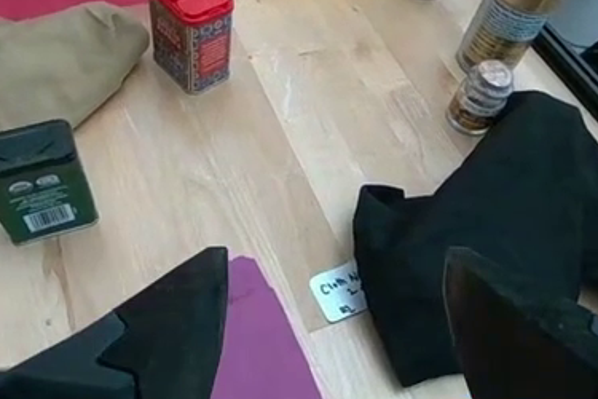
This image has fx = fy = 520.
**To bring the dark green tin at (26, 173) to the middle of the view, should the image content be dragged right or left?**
right

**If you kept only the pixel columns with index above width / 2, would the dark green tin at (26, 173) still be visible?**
no

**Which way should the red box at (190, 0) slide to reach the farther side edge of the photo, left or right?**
right

